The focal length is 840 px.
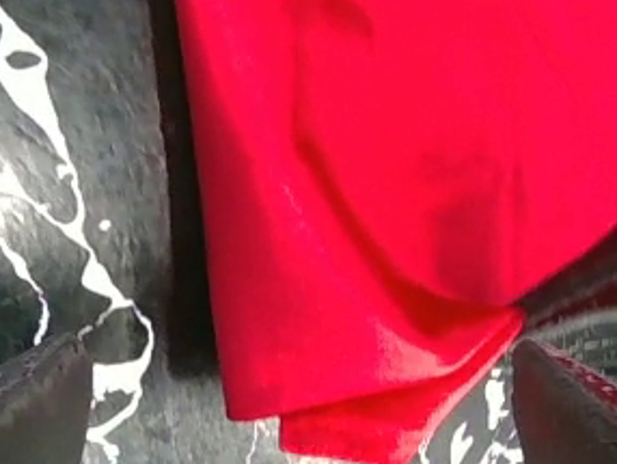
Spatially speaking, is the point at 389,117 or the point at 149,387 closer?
the point at 149,387

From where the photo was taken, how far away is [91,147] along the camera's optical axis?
0.18 m

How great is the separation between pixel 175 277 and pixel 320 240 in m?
0.04

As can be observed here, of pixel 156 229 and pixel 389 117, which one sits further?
pixel 389 117

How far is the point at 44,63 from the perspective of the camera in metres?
0.17

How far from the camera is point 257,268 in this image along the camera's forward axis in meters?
0.18

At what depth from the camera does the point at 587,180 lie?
0.863 feet

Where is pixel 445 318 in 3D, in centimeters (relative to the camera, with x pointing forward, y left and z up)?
(20.2, -3.3, -2.1)

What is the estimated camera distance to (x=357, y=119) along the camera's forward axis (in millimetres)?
211

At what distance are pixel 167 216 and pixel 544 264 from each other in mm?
119

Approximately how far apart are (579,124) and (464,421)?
0.320 feet

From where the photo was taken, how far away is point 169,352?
192 millimetres

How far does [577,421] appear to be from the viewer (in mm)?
117

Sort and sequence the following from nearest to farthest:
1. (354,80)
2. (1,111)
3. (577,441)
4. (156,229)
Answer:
(577,441) < (1,111) < (156,229) < (354,80)

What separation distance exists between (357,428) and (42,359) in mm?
75

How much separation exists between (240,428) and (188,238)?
0.160 feet

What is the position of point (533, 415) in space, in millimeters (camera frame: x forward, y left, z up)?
(138, -37, -30)

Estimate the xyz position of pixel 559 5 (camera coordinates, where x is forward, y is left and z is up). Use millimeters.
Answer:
(251, -75, 67)

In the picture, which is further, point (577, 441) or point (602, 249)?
point (602, 249)

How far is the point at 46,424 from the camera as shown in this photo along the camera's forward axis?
12.3 centimetres

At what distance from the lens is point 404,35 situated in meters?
0.22

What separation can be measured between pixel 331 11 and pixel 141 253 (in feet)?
0.24

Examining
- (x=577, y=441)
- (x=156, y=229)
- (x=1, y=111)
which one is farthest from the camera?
(x=156, y=229)
